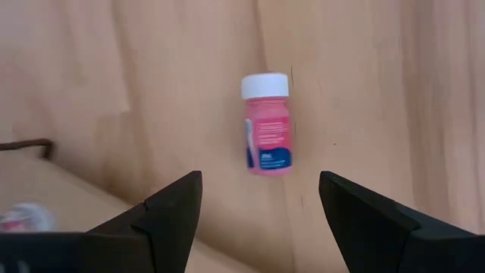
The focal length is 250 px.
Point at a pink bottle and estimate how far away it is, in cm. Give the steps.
Position in the image: (263, 86)
Endpoints: (264, 74), (268, 174)
Size in the image = √((268 - 264)² + (174 - 74)²) = 100 px
True size ≈ 7.8 cm
Depth = focal length · true size / size in the image = 250 · 7.8 / 100 = 19.5 cm
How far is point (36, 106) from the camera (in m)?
0.27
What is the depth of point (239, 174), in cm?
24.0
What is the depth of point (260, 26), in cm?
22.4
